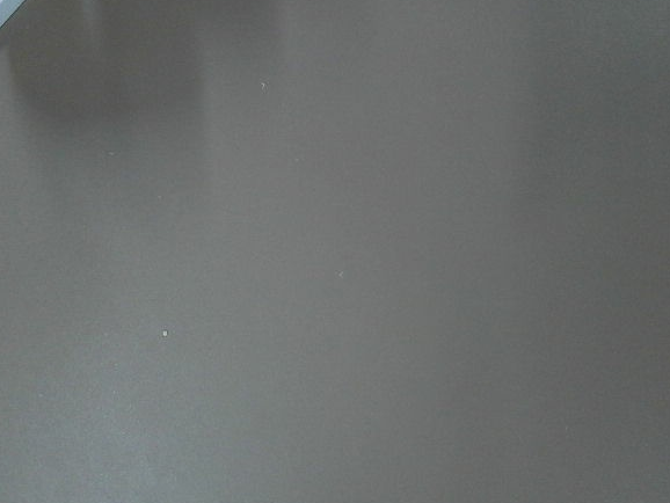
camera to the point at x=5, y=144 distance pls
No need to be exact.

It's about 33 cm away.

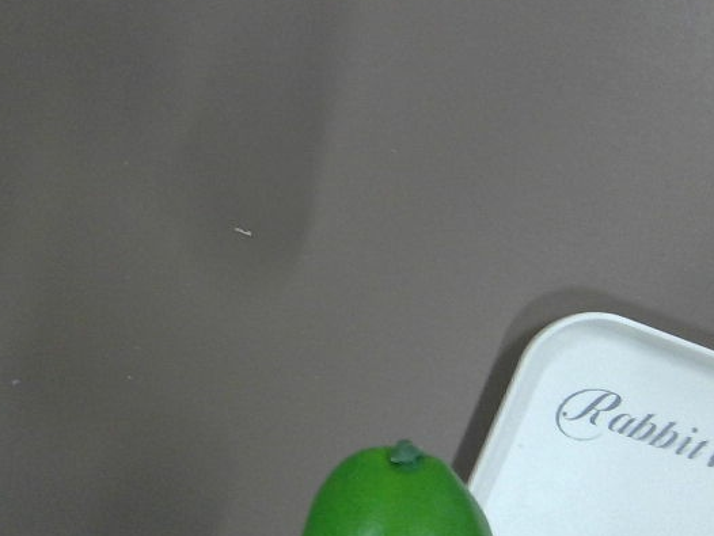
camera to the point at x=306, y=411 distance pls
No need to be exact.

It's about 30 cm away.

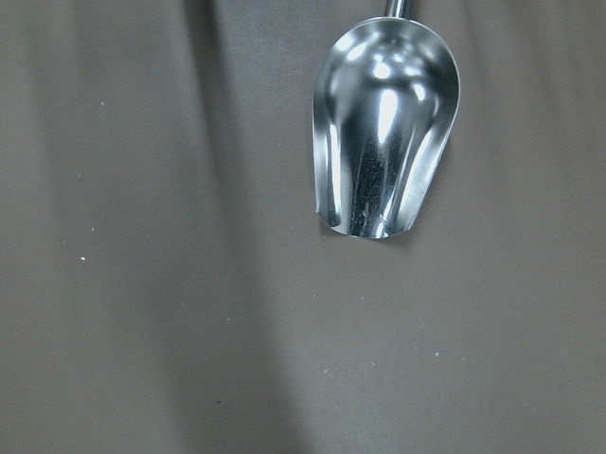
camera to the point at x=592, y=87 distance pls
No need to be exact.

It's about 32 cm away.

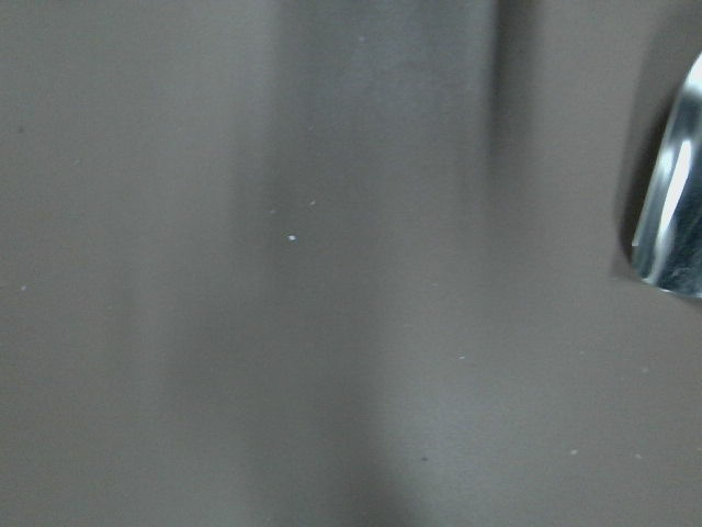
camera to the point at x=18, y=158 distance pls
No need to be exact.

It's about 31 cm away.

